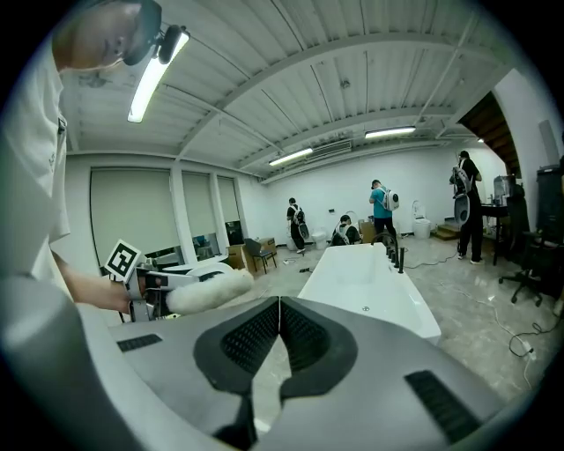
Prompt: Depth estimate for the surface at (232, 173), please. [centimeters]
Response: It's roughly 346.1cm from the lens.

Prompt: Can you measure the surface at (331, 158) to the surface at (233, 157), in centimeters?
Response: 261.4cm

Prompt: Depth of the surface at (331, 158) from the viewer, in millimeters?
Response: Looks like 3299mm.

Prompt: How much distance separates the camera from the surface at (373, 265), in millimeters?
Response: It's about 1414mm away.

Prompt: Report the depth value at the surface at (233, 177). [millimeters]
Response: About 3572mm.

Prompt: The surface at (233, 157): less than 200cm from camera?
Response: nope

